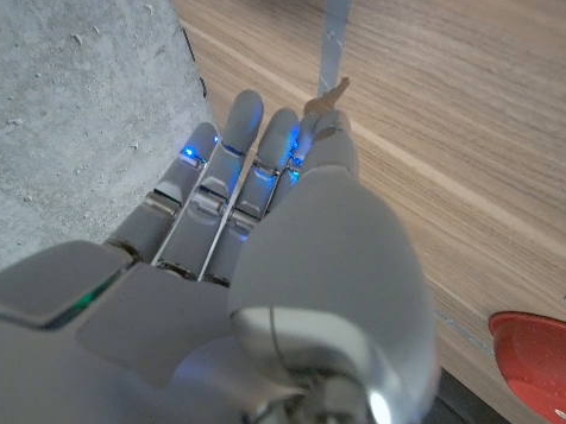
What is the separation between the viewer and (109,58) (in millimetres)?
290

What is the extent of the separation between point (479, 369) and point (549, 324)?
0.286 m

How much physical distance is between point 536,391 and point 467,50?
0.320 meters

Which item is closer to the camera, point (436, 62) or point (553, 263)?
point (436, 62)

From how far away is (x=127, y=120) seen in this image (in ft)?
1.139

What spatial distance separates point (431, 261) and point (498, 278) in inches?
2.73

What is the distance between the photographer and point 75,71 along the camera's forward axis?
0.269 metres

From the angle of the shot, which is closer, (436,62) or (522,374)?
(436,62)

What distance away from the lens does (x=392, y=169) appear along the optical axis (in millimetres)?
269

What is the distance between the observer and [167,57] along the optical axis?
13.60 inches

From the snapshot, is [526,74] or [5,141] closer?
[526,74]

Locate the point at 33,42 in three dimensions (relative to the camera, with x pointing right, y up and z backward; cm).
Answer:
(-23.0, 14.5, -23.0)

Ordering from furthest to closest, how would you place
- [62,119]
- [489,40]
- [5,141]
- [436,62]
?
[62,119] → [5,141] → [436,62] → [489,40]

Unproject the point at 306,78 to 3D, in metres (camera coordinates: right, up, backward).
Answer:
(0.021, 0.119, -0.259)

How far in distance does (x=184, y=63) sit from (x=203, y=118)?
99mm

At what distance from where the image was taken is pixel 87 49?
0.267 meters

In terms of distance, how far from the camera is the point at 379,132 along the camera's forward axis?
247mm

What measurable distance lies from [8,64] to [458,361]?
77.6 centimetres

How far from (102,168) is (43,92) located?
4.49 inches

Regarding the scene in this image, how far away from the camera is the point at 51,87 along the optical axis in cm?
25.9

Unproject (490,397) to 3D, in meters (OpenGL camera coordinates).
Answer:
(0.421, -0.351, -0.561)

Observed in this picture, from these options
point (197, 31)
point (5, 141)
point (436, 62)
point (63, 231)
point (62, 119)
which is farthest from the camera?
point (63, 231)

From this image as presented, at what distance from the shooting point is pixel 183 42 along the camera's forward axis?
1.157ft
